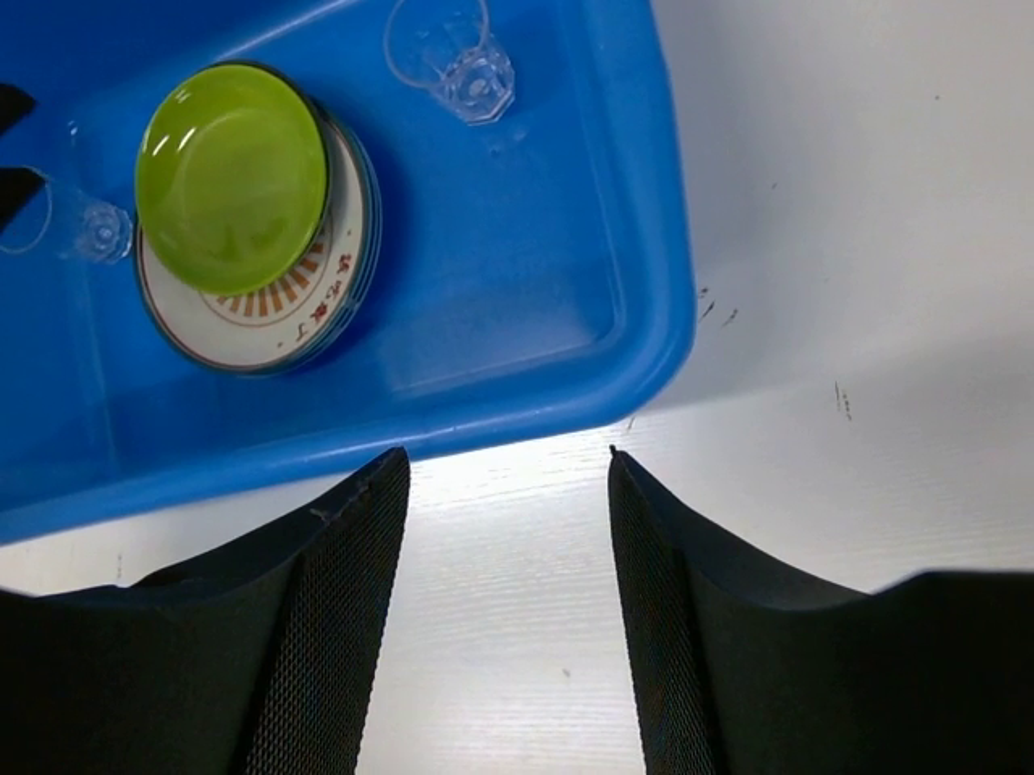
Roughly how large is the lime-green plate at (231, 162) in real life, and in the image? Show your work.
True size: about 15.2 cm
Edge pixels: (232, 63), (232, 294)
Apparent size = 294 - 63 = 231 px
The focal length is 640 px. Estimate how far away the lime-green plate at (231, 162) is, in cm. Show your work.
Depth = focal length * true size / apparent size = 640 * 15.2 / 231 = 42.1 cm
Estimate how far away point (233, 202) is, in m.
0.44
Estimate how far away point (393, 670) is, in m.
0.43
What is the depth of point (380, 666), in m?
0.43
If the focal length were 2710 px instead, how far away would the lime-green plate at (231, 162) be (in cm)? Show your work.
Depth = focal length * true size / apparent size = 2710 * 15.2 / 231 = 178.3 cm
